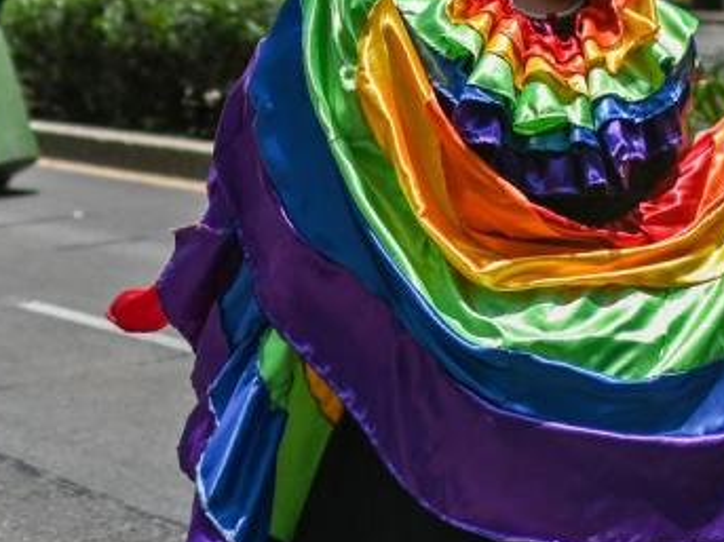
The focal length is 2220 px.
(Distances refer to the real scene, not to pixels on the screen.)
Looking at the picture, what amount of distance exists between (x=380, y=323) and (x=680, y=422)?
0.56 m

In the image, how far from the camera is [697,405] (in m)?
4.03

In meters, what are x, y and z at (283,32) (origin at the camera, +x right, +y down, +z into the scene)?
(-0.15, -0.46, 4.26)

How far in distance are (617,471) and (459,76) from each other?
2.71 ft

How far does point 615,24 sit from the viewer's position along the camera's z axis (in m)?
4.48

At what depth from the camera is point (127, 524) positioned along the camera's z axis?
652cm

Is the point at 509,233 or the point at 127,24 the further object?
the point at 127,24

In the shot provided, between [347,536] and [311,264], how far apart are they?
0.51m

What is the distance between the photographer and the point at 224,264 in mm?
4491

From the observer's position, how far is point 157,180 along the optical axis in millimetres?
14791

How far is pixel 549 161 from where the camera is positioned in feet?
14.1

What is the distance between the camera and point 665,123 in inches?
175

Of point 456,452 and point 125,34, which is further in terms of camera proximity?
point 125,34

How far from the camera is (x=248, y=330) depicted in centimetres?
440

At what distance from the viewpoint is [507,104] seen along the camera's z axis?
4272 mm

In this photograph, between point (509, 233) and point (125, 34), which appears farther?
point (125, 34)

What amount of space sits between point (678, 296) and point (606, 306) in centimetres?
14

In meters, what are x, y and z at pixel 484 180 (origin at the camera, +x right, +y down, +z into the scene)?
(0.22, -0.17, 4.16)

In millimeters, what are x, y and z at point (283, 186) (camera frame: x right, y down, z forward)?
(-148, -160, 4231)

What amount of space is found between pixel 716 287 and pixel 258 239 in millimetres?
854

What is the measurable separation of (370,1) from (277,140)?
1.04 ft
